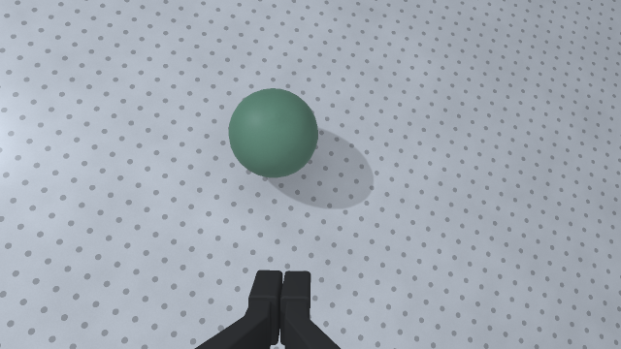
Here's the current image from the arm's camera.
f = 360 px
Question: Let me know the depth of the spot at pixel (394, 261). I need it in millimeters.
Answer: Approximately 281 millimeters.

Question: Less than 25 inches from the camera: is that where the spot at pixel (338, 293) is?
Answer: Yes.

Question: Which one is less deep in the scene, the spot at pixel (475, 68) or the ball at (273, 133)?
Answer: That would be the ball at (273, 133).

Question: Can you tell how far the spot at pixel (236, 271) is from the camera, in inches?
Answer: Around 10.2 inches.

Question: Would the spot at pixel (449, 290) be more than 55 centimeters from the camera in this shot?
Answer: No.

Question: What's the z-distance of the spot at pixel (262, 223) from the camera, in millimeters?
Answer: It's 271 millimeters away.

